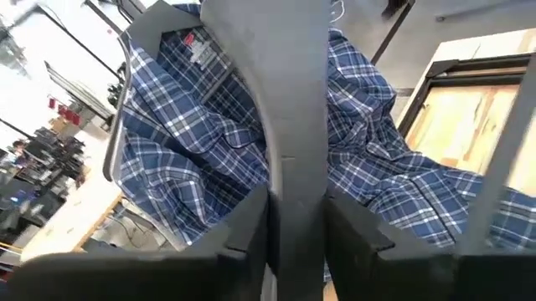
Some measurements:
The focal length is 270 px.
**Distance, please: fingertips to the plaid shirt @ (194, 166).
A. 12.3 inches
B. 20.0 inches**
A.

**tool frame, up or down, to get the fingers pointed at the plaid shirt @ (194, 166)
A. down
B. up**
A.

